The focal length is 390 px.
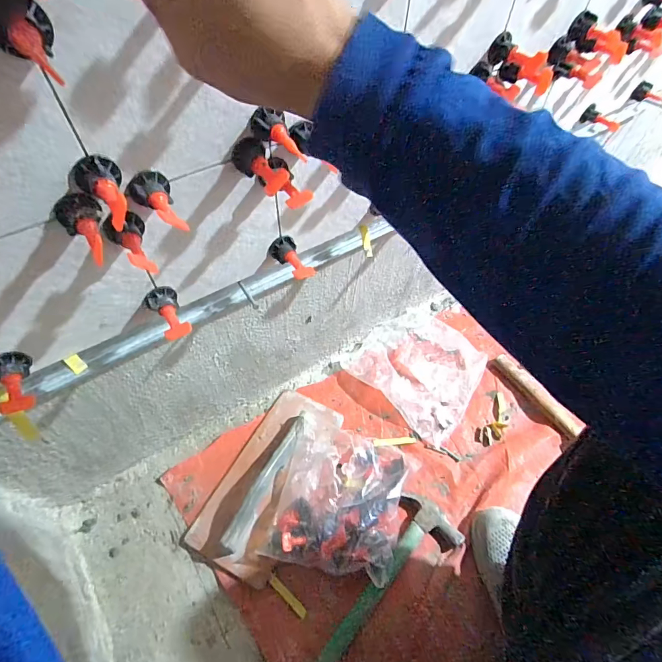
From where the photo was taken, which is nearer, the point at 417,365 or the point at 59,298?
the point at 59,298

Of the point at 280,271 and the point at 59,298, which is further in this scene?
the point at 280,271

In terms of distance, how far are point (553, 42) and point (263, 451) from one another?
29.59 inches

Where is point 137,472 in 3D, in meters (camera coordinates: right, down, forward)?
(-0.343, 0.251, 0.698)

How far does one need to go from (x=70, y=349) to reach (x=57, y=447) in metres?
0.216

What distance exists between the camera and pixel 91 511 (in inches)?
26.19

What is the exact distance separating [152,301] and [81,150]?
15.8 cm

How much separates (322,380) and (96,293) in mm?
521

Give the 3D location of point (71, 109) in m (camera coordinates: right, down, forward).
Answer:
(-0.175, -0.149, 0.265)

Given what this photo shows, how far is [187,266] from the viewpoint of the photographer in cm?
41.5

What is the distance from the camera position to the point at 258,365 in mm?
692

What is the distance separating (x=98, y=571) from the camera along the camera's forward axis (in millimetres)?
622

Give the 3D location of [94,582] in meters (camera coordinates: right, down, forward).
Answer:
(-0.366, 0.390, 0.610)

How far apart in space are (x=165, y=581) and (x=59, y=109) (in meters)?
0.653

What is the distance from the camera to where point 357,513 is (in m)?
0.627

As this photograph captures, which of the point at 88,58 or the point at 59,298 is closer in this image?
the point at 88,58

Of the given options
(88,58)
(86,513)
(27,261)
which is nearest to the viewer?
(88,58)

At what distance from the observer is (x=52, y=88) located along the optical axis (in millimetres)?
251

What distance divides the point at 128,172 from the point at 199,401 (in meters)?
0.436

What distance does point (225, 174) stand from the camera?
0.365m

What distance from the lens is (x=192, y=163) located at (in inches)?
13.43

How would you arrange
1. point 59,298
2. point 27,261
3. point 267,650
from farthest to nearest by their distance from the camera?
point 267,650
point 59,298
point 27,261

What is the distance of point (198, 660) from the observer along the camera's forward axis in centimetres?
57.3
